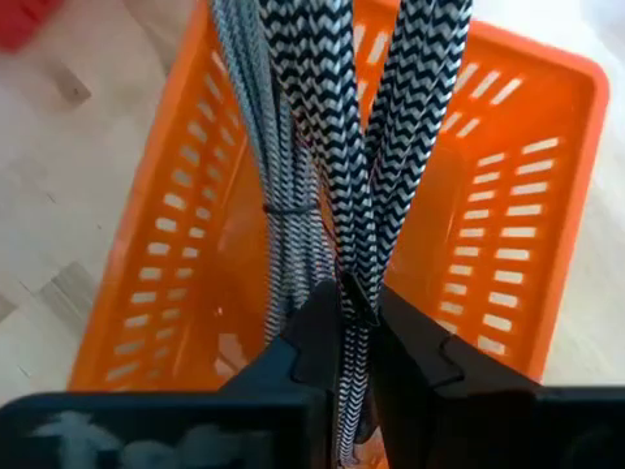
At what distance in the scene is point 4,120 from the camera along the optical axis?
0.514 ft

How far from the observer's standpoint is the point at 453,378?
0.063 m

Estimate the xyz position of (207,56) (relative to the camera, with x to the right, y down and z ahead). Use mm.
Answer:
(-28, -47, 113)

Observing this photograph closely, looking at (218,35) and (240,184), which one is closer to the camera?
(218,35)

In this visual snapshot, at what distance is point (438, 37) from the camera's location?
78 mm

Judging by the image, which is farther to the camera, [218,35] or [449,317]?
[449,317]

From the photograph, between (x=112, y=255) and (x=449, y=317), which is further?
(x=449, y=317)

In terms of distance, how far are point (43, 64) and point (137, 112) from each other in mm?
39

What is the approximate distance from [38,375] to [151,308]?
0.064 metres

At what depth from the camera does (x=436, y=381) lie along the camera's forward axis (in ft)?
0.207

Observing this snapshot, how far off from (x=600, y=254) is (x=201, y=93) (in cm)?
16.3

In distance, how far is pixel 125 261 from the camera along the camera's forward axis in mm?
107

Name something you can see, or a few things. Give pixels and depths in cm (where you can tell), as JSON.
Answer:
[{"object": "orange basket", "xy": [530, 170], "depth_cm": 12.9}, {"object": "bundled black-and-white braided USB cable", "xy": [335, 130]}]

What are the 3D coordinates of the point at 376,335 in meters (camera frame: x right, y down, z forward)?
(0.014, 0.022, 0.092)

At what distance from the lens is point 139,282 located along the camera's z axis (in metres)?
0.116

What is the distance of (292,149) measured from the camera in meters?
0.105

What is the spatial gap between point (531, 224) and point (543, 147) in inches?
0.93

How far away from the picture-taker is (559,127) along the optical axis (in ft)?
0.395
